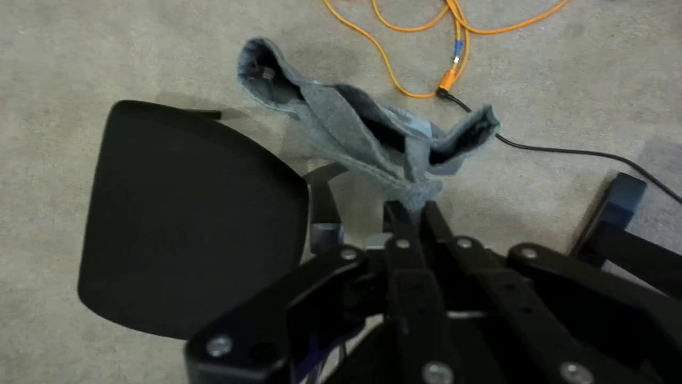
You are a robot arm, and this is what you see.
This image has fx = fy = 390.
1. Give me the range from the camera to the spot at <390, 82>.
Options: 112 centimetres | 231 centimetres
112 centimetres
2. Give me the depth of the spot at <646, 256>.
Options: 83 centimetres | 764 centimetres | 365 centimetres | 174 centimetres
83 centimetres
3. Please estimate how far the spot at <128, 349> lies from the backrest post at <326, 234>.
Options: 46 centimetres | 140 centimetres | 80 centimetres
140 centimetres
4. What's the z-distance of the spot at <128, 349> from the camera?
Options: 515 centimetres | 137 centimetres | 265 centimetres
137 centimetres
